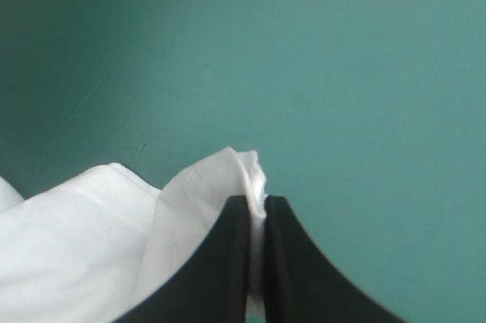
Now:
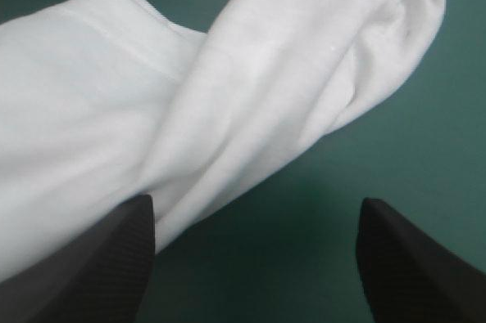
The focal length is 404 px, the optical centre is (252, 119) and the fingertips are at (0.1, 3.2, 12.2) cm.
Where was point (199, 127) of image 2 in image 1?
[160, 273]
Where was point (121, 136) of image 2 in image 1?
[110, 289]
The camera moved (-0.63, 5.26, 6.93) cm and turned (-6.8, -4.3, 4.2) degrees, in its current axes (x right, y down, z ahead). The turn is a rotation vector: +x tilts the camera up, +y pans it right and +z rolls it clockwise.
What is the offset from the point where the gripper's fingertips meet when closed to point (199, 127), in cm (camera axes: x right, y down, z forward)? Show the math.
Match in image 1: (160, 273)
Lens distortion: small
Corrected for the turn = (160, 273) rotated by (6.8, 4.3, -4.2) degrees = (203, 224)
Shift in y = 224 - 127 = 97 px
Pixels from centre = 224 - 119 = 105 px
Depth = (focal length * move down - pixels from centre * move ahead) / shift = (404 * 5.26 - 105 * 6.93) / 97 = (2125.04 - 727.65) / 97 = 1397.39 / 97 = 14.4 cm
Right of the camera = (x - centre x) * depth / focal length = (199 - 252) * 14.4 / 404 = -1.9 cm
Down from the camera = (y - centre y) * depth / focal length = (127 - 119) * 14.4 / 404 = 0.3 cm
From the fingertips = (right, down, depth) - fingertips = (-1.9, 0.3, 14.4) - (0.1, 3.2, 12.2) = (-2.0, -2.9, 2.2) cm
Between the fingers? no
